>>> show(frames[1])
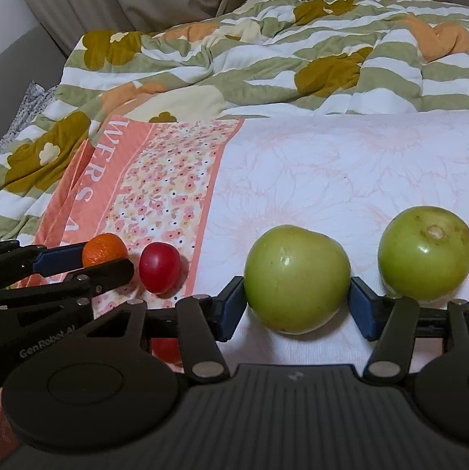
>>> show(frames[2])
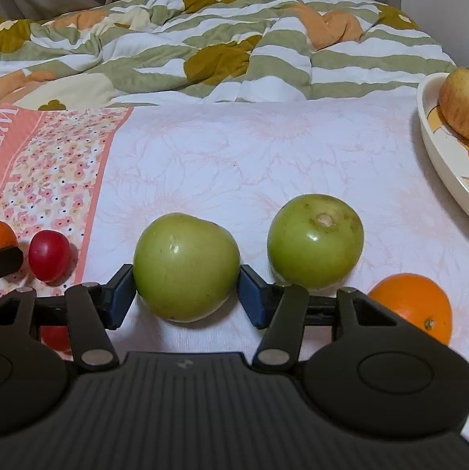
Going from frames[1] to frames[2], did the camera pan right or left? Right
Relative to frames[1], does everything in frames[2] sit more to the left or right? Left
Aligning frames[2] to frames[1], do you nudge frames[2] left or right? Right
